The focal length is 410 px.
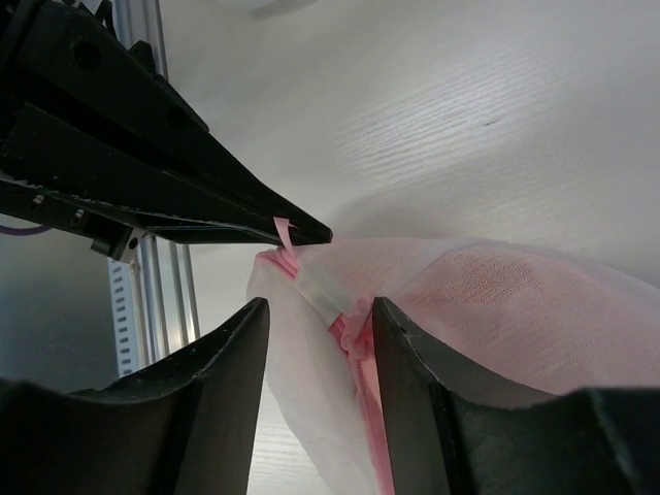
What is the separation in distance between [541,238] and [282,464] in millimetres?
241

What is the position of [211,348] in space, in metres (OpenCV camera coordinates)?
(-0.028, 0.023, 0.095)

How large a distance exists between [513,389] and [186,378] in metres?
0.060

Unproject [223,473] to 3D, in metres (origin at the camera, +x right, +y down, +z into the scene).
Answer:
(-0.023, 0.047, 0.085)

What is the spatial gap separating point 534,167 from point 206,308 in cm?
27.7

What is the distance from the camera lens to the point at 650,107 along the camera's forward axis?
184 mm

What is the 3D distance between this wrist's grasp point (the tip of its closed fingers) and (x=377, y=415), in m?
0.046

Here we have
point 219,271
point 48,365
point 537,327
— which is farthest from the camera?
point 48,365

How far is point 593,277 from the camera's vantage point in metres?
0.185

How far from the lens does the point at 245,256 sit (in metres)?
0.331

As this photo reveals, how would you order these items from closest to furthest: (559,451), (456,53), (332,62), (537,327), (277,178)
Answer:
1. (559,451)
2. (537,327)
3. (456,53)
4. (332,62)
5. (277,178)

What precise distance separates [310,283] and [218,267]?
0.678ft

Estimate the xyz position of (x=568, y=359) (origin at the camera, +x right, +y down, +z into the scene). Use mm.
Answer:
(105, 48, 175)

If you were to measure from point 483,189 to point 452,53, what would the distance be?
0.085 m

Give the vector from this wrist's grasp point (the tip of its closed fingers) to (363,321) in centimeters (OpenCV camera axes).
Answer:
(1.6, 0.6, 0.2)

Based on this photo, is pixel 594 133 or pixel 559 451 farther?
pixel 594 133

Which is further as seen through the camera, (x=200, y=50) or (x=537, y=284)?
(x=200, y=50)

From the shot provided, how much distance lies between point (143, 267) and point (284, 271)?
0.289m

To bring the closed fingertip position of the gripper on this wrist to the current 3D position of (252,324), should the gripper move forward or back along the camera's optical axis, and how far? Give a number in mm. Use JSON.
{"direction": "back", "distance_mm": 33}

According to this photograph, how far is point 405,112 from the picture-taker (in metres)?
0.254

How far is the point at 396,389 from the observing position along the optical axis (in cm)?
10.5

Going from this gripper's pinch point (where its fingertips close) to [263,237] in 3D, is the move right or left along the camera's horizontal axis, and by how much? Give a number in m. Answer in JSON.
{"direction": "left", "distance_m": 0.024}

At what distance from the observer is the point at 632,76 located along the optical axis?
7.39 inches

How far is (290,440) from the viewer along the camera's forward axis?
0.298 m

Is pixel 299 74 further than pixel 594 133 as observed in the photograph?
Yes

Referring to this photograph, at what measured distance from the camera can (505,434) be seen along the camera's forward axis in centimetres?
4.7

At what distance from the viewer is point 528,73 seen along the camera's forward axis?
0.214 m
